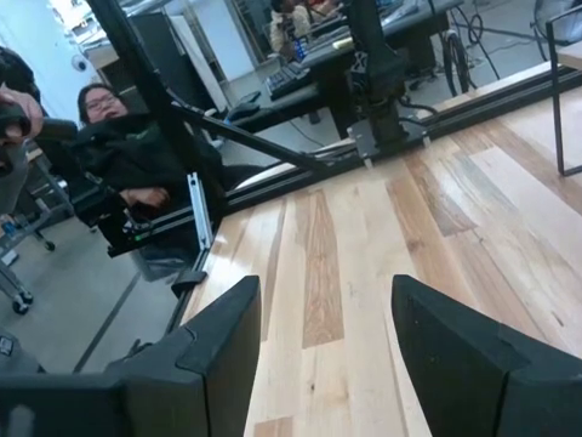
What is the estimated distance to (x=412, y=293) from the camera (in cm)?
9.3

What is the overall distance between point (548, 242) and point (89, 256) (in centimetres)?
372.3

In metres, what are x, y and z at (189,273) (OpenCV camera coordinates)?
(-0.159, 0.087, 0.618)

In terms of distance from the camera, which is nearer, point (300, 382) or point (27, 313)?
point (300, 382)

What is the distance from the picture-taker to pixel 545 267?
362mm

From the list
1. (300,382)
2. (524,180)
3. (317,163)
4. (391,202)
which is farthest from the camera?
(317,163)

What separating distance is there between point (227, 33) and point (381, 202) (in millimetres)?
4364

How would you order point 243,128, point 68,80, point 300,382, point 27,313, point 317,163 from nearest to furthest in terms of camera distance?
point 300,382 → point 317,163 → point 243,128 → point 27,313 → point 68,80

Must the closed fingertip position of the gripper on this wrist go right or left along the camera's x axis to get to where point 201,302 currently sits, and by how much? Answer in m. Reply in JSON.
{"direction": "left", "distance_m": 0.134}

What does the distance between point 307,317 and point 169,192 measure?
542 millimetres

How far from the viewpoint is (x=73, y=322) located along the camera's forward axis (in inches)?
99.98

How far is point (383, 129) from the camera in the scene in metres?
0.69

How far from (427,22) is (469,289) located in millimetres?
893

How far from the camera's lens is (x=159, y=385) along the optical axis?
0.143 feet

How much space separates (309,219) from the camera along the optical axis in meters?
0.63

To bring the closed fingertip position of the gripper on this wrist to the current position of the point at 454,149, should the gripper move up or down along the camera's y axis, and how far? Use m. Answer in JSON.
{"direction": "up", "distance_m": 0.128}

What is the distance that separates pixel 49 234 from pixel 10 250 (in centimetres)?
98.3

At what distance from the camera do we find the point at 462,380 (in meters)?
0.07

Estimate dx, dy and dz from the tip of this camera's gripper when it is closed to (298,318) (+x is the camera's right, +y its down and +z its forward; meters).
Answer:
(-0.001, 0.093, 0.332)

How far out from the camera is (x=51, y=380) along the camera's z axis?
0.04 metres

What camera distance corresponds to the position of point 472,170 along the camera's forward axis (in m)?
0.56

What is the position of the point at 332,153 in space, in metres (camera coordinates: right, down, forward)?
(0.082, -0.127, 0.773)

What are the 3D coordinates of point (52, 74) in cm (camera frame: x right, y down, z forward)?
(-216.0, -130.4, 354.3)

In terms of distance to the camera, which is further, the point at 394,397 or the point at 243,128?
the point at 243,128

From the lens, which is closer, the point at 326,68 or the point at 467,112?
the point at 467,112

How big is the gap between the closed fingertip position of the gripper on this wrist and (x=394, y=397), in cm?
25.0

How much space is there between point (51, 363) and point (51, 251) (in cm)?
220.4
